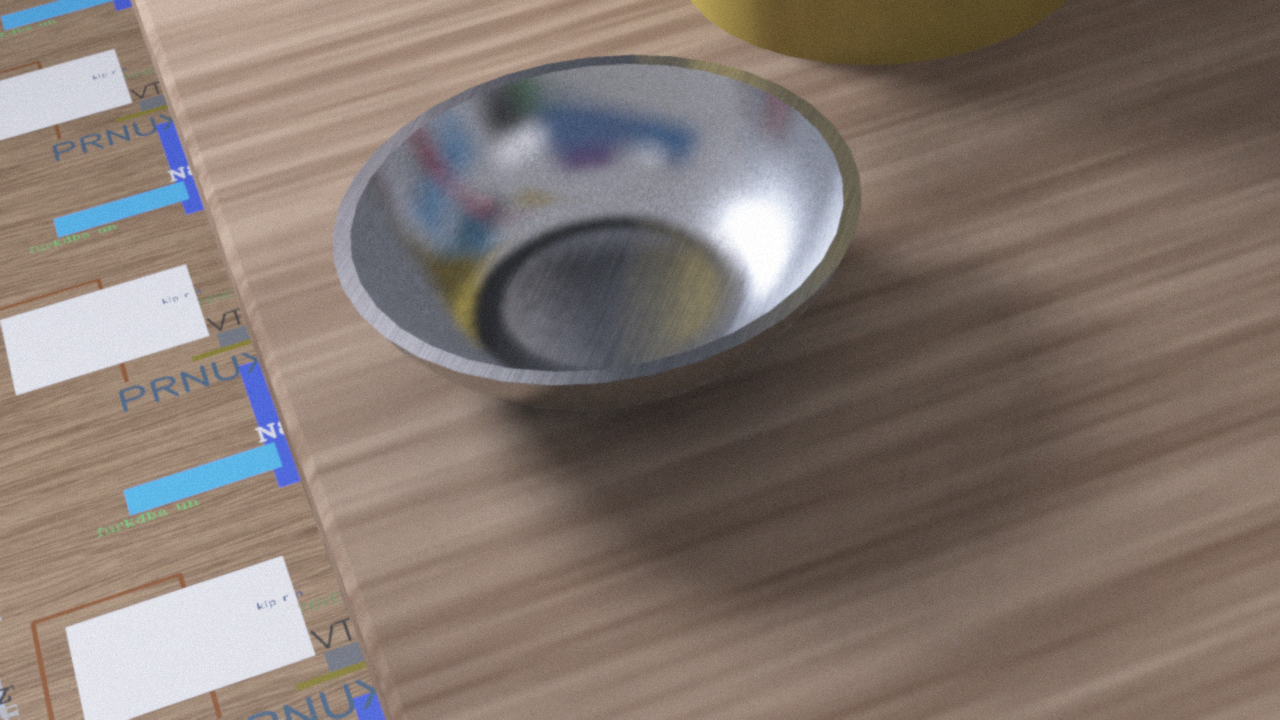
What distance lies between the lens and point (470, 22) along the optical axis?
1.455 feet

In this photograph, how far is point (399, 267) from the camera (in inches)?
14.25

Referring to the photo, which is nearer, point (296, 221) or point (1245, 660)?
point (1245, 660)

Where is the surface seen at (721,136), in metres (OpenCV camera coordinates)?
(0.015, -0.040, 0.378)

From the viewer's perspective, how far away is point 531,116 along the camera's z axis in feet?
1.259

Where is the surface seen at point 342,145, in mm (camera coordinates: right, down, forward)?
(-59, -42, 415)

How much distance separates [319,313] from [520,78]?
0.184ft

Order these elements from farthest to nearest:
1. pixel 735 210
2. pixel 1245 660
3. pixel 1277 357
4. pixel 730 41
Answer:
pixel 730 41, pixel 735 210, pixel 1277 357, pixel 1245 660

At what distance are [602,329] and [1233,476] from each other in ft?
0.349

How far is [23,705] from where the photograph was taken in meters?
1.277

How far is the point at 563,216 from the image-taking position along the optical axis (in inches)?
15.06

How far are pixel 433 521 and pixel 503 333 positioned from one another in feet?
0.135

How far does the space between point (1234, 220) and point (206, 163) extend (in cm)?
19.6

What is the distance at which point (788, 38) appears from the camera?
1.374ft

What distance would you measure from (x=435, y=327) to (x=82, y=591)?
1.048 m

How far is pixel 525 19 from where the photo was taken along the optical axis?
442 mm

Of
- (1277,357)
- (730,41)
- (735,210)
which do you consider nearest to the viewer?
(1277,357)

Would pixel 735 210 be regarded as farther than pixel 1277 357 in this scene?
Yes

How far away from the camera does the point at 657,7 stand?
0.440m

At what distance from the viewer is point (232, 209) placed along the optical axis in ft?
1.321

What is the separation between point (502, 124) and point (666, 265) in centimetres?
4.1

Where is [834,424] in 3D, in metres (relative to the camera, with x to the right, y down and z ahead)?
(0.032, 0.010, 0.342)
